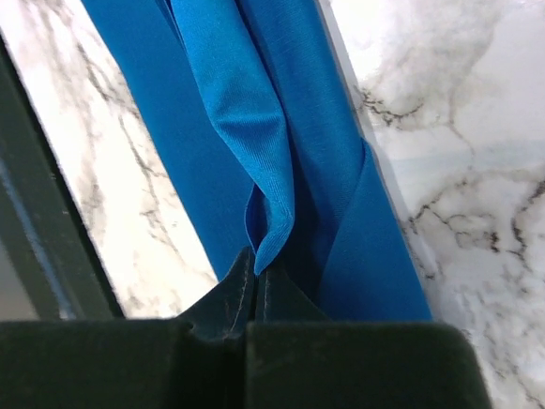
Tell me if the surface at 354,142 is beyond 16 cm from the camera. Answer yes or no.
No.
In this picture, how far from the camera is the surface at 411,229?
12.5 cm.
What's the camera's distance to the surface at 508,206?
10.6 cm.
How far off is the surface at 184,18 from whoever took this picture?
12.4 cm.
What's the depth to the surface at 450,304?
12.6 cm.
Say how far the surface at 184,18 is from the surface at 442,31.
8.2 cm.
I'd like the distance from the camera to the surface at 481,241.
11.4 cm.
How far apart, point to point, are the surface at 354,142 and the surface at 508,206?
4.9 cm.
